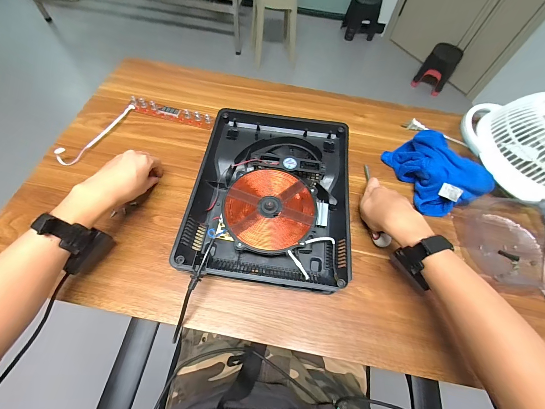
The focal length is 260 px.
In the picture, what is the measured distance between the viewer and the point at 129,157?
41.4cm

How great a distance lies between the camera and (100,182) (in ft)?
1.231

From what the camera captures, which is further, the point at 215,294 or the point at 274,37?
the point at 274,37

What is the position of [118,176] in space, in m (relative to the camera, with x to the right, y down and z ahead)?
(-0.235, -0.043, 0.390)

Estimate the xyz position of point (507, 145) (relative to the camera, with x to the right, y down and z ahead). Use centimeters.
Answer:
(47.1, -11.8, 51.3)

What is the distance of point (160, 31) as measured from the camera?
2067 mm

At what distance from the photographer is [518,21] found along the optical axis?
174.2 centimetres

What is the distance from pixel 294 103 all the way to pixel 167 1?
75.42 inches

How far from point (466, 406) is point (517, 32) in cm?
240.2

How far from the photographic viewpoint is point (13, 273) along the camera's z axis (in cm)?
27.9

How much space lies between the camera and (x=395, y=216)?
38.4 cm

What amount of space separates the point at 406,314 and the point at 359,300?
0.076m

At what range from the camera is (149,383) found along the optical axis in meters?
0.431

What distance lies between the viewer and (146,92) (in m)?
0.628

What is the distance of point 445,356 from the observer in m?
0.384

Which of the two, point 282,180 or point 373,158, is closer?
point 282,180

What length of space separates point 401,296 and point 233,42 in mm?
2176

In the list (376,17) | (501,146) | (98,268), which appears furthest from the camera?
(376,17)

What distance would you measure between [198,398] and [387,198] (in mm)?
483

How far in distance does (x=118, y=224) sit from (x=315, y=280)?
360 millimetres

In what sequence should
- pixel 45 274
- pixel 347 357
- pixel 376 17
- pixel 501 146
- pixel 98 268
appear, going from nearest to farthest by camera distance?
1. pixel 45 274
2. pixel 347 357
3. pixel 98 268
4. pixel 501 146
5. pixel 376 17

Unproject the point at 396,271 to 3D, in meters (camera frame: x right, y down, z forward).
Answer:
(0.218, 0.118, 0.452)

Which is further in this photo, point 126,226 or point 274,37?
point 274,37
